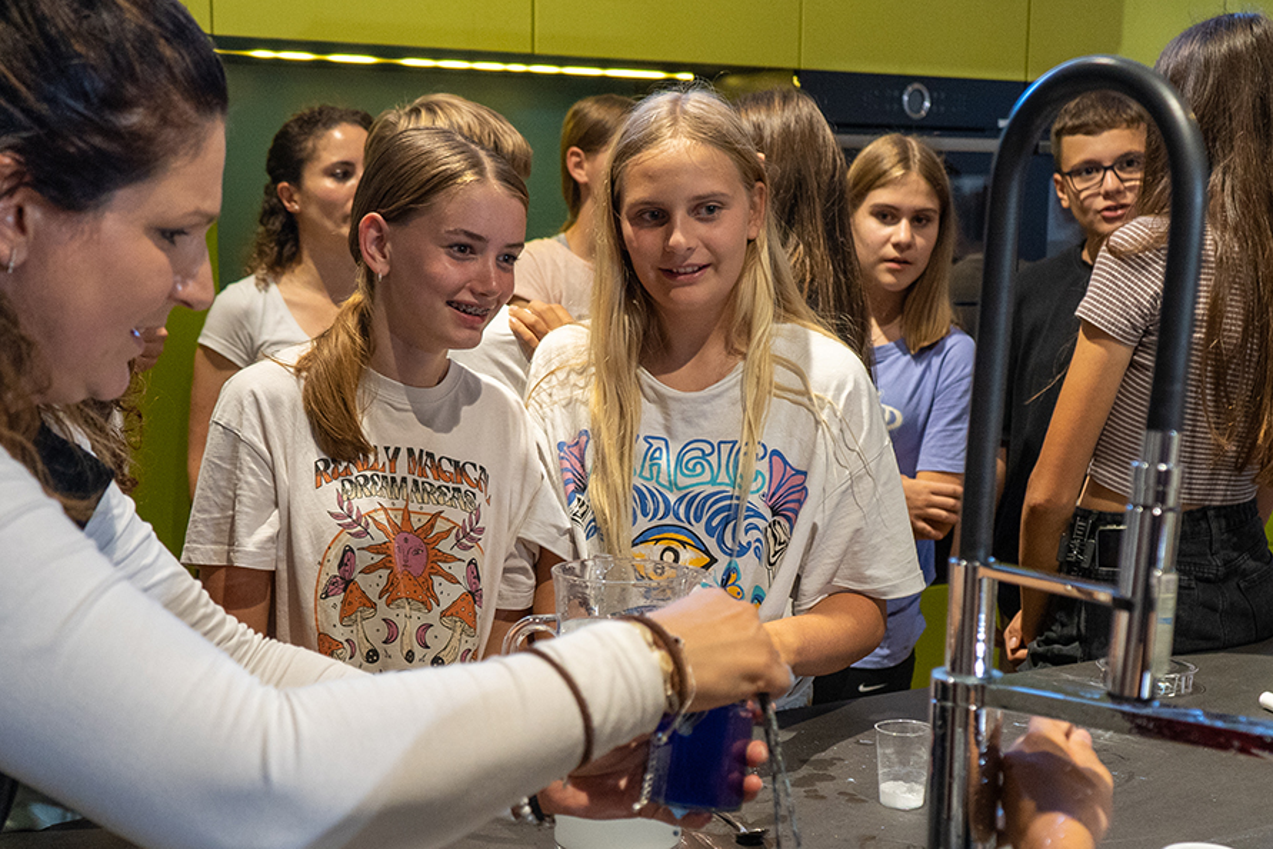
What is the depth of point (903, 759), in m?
1.110
